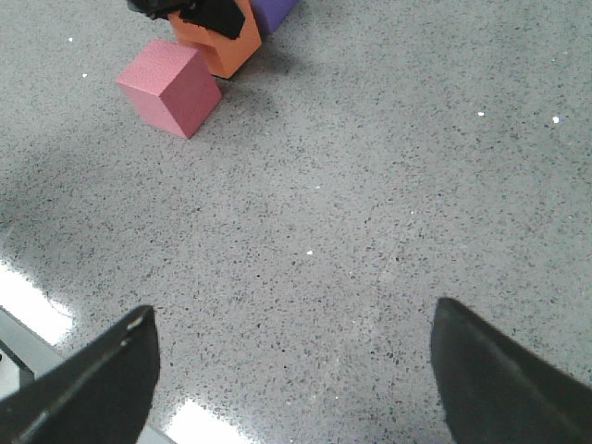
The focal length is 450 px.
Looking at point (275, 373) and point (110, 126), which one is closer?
point (275, 373)

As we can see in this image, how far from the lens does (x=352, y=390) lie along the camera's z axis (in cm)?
28.4

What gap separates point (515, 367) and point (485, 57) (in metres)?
0.38

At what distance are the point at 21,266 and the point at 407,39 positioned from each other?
408 millimetres

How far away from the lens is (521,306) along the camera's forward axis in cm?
28.5

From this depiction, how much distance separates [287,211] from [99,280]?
0.17 meters

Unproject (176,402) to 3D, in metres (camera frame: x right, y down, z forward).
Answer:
(-0.078, 0.128, 0.308)

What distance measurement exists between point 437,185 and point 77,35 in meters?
0.50

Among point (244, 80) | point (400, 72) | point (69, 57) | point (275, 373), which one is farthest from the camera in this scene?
point (69, 57)

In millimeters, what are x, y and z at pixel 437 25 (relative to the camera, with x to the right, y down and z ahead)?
(136, -176, 434)

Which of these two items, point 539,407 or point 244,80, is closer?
point 539,407

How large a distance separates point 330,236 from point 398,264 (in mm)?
55

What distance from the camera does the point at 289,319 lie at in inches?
12.52

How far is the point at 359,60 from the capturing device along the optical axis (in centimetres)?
43.6

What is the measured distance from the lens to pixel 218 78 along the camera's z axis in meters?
0.47

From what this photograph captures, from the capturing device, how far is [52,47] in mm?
587

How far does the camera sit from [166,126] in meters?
0.43

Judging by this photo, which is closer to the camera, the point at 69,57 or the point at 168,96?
the point at 168,96

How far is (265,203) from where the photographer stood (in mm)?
375

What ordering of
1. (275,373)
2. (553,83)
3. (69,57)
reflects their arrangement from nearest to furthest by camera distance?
(275,373)
(553,83)
(69,57)

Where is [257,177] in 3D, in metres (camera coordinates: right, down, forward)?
(-0.031, -0.029, 0.392)

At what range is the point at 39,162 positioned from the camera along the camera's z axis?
474mm

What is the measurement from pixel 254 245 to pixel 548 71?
0.28 metres
